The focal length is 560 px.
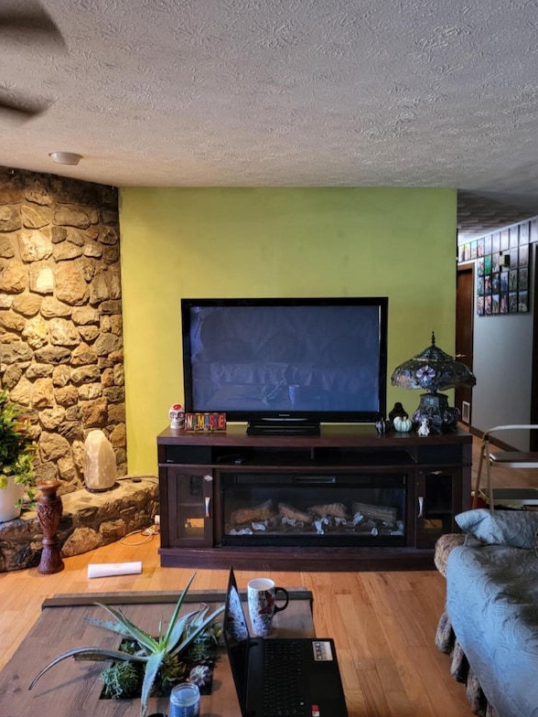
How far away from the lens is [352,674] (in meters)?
2.22

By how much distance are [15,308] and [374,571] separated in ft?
8.25

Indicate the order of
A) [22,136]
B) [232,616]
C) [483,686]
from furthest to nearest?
[22,136]
[483,686]
[232,616]

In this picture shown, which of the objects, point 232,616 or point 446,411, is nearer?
point 232,616

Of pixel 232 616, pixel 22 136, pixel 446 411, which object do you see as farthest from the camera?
pixel 446 411

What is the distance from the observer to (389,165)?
3087 millimetres

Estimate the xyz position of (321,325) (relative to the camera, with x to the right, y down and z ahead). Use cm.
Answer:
(30, -19, 321)

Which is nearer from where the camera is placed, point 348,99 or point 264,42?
point 264,42

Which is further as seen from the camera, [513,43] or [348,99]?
[348,99]

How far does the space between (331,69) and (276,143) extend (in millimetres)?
856

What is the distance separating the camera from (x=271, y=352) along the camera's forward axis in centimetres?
324

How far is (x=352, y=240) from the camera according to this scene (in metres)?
3.70

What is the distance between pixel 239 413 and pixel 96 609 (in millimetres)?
1528

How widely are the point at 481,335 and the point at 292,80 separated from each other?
16.3 feet

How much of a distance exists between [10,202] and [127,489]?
1.85m

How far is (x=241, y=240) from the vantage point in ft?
12.1

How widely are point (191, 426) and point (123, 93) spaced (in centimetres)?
180

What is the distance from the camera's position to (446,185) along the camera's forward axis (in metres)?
3.56

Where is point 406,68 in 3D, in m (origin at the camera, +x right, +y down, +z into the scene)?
(0.44, -0.93, 1.79)

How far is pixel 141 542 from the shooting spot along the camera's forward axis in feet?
11.3

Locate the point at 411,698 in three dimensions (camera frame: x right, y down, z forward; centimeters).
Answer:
(52, 125, 210)

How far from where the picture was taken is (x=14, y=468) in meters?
3.04

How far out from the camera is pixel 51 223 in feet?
11.0
